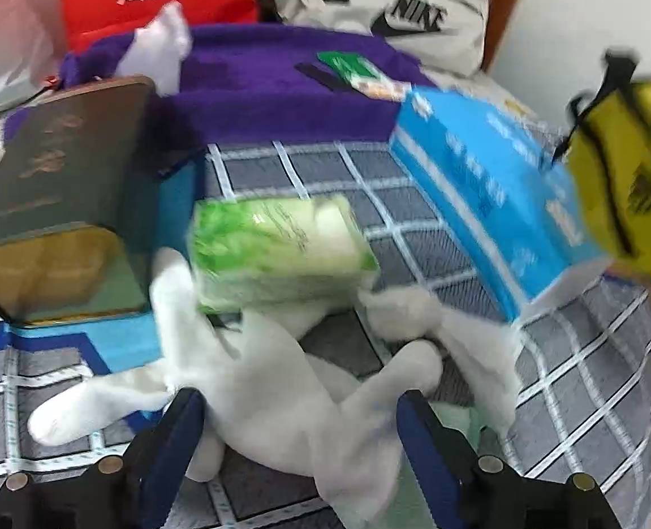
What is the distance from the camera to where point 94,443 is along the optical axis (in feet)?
0.326

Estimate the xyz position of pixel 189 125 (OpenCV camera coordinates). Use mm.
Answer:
(-84, -91, 198)

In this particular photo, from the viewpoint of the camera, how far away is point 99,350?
0.410 ft

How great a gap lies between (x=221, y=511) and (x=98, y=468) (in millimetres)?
60

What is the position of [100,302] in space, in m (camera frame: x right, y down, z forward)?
(-0.095, 0.014, 0.125)

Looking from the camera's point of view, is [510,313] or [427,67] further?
[427,67]

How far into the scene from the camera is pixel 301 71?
31.2 centimetres

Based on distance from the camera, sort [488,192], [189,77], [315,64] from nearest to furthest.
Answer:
1. [488,192]
2. [189,77]
3. [315,64]

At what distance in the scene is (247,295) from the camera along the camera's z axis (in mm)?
128

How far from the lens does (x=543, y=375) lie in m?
0.160

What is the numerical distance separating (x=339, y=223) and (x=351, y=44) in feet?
1.060

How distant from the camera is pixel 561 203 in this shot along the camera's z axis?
16.0 centimetres

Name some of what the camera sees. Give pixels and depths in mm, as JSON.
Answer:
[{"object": "crumpled white glove", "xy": [272, 399], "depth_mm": 112}]

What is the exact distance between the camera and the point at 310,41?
1.141ft

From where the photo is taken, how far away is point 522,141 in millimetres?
193

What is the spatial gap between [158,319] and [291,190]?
0.112 meters

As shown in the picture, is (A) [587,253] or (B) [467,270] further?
(B) [467,270]

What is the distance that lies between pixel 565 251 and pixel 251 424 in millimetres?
159
